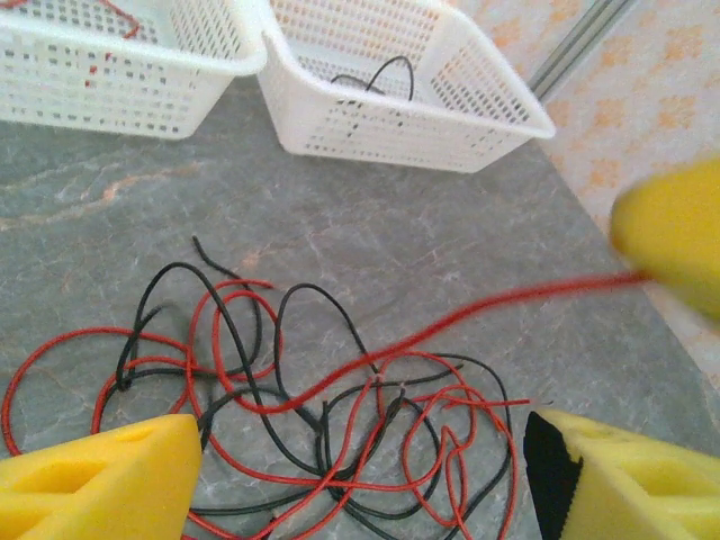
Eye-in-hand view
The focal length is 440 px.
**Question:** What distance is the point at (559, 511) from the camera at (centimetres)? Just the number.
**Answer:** 7.8

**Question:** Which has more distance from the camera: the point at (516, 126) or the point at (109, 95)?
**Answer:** point at (516, 126)

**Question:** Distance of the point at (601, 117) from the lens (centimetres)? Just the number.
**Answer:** 72.0

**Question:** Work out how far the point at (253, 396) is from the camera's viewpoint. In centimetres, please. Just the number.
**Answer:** 28.8

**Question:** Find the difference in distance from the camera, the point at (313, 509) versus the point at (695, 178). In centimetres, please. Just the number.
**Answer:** 18.1

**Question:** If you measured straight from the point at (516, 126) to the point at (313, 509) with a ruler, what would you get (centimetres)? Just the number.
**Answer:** 40.7

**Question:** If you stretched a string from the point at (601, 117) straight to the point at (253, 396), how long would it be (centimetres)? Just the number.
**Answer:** 72.1

